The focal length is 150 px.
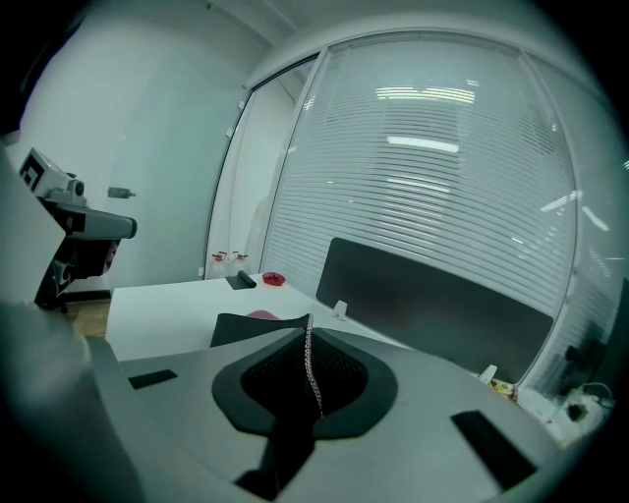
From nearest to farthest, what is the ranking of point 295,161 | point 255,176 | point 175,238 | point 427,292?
point 427,292 → point 295,161 → point 175,238 → point 255,176

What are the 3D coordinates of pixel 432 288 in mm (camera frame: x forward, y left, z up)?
(334, -331, -93)

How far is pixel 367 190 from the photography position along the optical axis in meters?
0.47

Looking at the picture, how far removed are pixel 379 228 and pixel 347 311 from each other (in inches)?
11.66

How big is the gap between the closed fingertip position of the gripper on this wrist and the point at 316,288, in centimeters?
47.9

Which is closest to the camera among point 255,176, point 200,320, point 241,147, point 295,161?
point 200,320

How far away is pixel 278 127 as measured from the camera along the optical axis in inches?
69.40

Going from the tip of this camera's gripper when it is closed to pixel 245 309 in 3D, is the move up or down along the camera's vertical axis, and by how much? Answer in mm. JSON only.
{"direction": "down", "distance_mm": 108}

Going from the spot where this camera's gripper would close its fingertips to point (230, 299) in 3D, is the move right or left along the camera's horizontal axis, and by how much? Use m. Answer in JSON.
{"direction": "left", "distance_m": 0.246}

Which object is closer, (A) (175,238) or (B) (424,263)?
(B) (424,263)

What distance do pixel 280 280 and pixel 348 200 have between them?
42.1 centimetres

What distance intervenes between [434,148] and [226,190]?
6.279 feet

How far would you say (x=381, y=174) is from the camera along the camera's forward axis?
0.44 meters

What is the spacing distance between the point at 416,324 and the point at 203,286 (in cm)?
68.1

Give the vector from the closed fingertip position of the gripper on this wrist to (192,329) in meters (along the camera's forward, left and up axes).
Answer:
(0.151, 0.258, -0.114)

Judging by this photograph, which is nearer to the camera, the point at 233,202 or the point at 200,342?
the point at 200,342

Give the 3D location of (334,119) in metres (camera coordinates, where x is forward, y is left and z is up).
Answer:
(0.535, -0.106, 0.615)

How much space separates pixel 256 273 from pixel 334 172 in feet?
2.06

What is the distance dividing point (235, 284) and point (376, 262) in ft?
1.64

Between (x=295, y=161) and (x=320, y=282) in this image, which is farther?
(x=295, y=161)

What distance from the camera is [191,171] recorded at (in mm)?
1015

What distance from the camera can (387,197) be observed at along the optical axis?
0.44 meters

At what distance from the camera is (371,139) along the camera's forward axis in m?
0.46

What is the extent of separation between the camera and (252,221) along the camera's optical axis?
198.8 centimetres

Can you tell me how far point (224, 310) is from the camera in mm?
359

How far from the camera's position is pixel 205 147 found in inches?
40.67

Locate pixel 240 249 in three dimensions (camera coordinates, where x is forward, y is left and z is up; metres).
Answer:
(1.936, 0.979, 0.074)
